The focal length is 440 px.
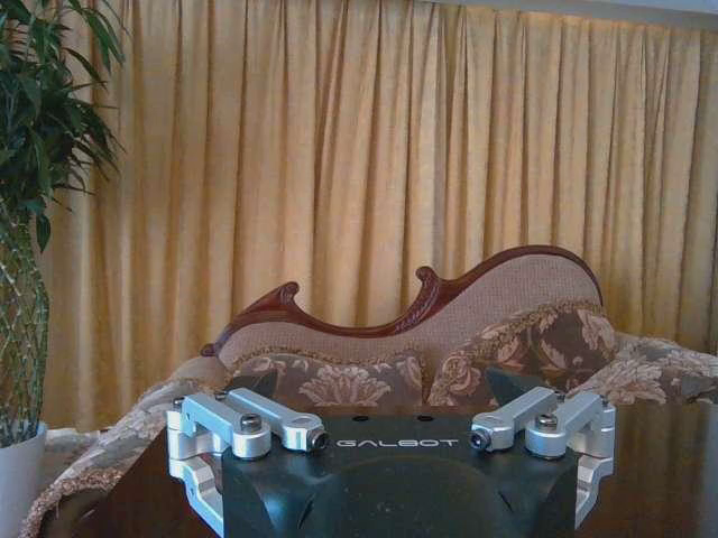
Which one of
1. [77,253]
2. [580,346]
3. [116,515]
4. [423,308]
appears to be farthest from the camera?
[77,253]

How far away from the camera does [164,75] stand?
214.5 centimetres

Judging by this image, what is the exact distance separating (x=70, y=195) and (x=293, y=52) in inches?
50.95

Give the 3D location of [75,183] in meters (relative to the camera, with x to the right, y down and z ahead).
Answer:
(-1.367, -0.440, 2.108)

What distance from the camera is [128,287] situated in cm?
215.6

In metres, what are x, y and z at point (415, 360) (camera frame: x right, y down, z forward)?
(0.205, 0.319, 1.646)

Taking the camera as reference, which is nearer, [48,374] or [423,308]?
[423,308]

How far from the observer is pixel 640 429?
1.910 ft

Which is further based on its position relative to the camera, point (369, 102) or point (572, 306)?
point (369, 102)

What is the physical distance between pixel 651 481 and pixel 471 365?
1.12 metres

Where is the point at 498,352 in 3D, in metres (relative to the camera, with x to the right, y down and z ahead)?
(0.498, 0.281, 1.593)

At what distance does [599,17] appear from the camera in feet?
7.87

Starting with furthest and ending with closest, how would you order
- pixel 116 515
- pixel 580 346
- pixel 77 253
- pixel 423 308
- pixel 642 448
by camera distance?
pixel 77 253, pixel 423 308, pixel 580 346, pixel 642 448, pixel 116 515

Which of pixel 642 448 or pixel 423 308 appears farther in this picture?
pixel 423 308

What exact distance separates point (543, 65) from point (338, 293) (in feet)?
5.50

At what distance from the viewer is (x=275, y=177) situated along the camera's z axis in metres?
2.25

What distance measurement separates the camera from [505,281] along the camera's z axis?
183.3cm

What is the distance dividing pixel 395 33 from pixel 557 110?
3.210 feet

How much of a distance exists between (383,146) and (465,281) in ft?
2.92

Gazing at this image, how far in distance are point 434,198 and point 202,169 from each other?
1.19 meters

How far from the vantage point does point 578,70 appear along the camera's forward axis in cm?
242.6

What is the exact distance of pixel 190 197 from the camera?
2.20 meters

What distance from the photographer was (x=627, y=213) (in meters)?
2.49
